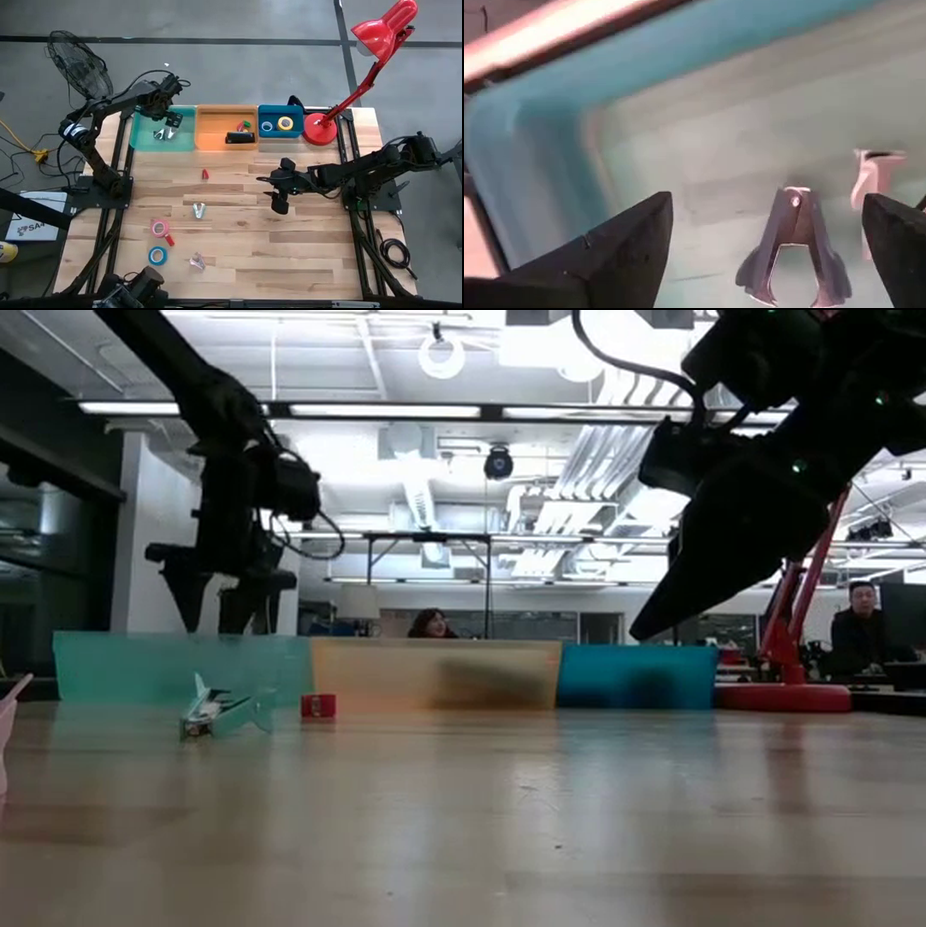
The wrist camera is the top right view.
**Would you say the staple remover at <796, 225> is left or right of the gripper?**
Right.

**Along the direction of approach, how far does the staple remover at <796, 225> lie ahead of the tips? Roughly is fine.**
5 cm.

